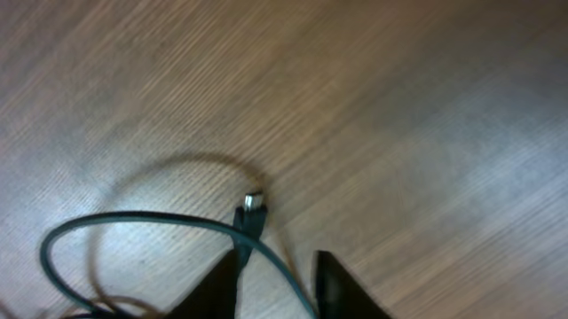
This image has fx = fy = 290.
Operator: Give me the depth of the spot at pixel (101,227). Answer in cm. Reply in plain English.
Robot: Roughly 19.1 centimetres.
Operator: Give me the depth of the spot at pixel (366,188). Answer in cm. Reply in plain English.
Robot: Roughly 17.9 centimetres.
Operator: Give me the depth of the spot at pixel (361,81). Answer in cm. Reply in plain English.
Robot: Roughly 16.5 centimetres.
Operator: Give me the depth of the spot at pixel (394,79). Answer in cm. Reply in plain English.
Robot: Roughly 16.4 centimetres.
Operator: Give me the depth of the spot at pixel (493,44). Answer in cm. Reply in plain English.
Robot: Roughly 15.9 centimetres.
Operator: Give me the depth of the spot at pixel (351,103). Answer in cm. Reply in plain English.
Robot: Roughly 16.8 centimetres.
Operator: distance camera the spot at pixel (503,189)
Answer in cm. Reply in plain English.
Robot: Roughly 17.6 centimetres from the viewpoint.
